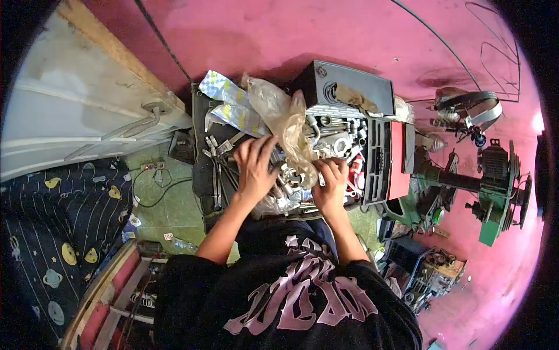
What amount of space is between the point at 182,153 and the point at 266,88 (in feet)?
2.35

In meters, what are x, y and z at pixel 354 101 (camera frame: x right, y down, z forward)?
(0.207, -0.193, 0.405)

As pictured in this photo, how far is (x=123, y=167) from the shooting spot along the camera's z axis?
1.03 meters

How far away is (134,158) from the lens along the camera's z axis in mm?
1096

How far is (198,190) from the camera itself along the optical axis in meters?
0.56

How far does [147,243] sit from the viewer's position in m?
1.16

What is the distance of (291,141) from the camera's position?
40.1 centimetres

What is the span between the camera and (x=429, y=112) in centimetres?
117.2

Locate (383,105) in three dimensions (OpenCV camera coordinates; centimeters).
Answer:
(33.8, -21.9, 45.1)

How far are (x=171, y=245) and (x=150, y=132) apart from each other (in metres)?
0.94

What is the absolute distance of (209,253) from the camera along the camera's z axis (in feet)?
1.25

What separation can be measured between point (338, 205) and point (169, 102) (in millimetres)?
488

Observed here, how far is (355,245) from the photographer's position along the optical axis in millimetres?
380

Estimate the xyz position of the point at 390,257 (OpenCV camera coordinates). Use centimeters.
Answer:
(148.0, 103.8, 176.2)

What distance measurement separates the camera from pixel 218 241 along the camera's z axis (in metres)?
0.39

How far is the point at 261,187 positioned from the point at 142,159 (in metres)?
1.29
